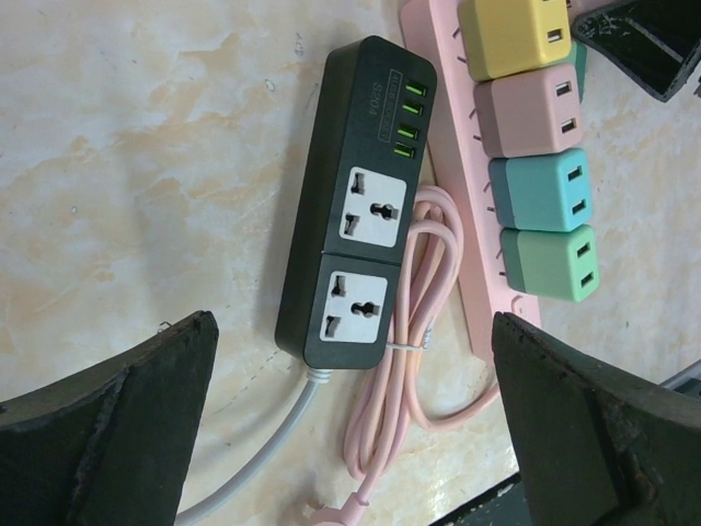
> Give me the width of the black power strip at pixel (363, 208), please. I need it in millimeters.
56 mm
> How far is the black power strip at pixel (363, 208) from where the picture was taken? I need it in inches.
8.9 in
